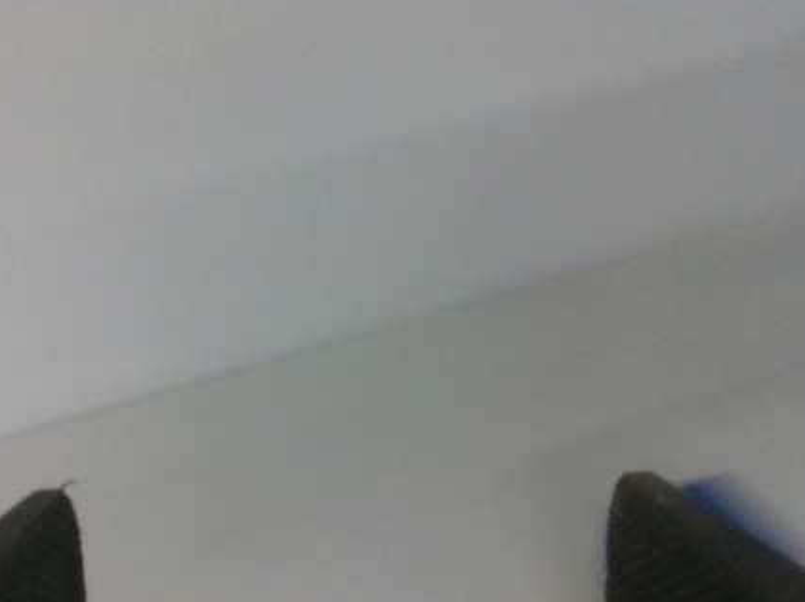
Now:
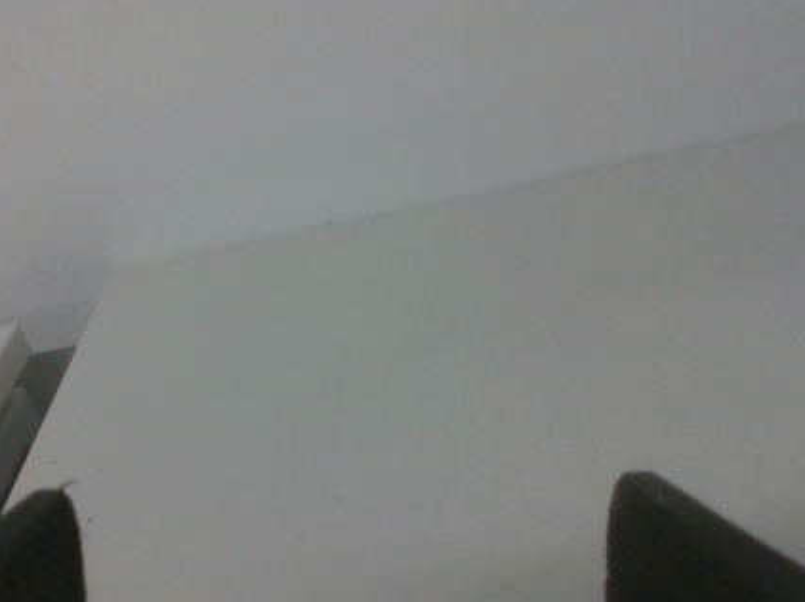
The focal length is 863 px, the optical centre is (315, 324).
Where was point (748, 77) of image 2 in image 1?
[328, 294]
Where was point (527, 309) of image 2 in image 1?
[158, 583]
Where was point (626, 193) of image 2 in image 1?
[236, 412]
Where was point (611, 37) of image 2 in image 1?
[214, 275]
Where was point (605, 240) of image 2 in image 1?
[221, 481]
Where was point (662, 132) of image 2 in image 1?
[263, 339]
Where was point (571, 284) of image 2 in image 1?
[194, 545]
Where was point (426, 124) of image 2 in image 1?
[48, 357]
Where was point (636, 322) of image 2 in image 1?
[248, 598]
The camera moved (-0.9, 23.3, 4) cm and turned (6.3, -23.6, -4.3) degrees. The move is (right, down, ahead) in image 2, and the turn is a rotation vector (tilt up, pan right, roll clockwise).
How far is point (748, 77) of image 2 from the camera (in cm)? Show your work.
In image 1: (328, 294)
Lens distortion: small
Corrected for the turn = (328, 294) rotated by (-6.3, 23.6, 4.3) degrees = (707, 408)
Shift in y = 408 - 77 = 331 px
Pixels from centre = 408 - 324 = 84 px
Depth = (focal length * move down - pixels from centre * move ahead) / shift = (863 * 23.3 - 84 * 4) / 331 = (20107.9 - 336) / 331 = 19771.9 / 331 = 59.7 cm
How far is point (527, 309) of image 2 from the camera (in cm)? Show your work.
In image 1: (158, 583)
Lens distortion: small
Corrected for the turn = (158, 583) rotated by (-6.3, 23.6, 4.3) degrees = (496, 694)
Shift in y = 694 - 309 = 385 px
Pixels from centre = 694 - 324 = 370 px
Depth = (focal length * move down - pixels from centre * move ahead) / shift = (863 * 23.3 - 370 * 4) / 385 = (20107.9 - 1480) / 385 = 18627.9 / 385 = 48.4 cm
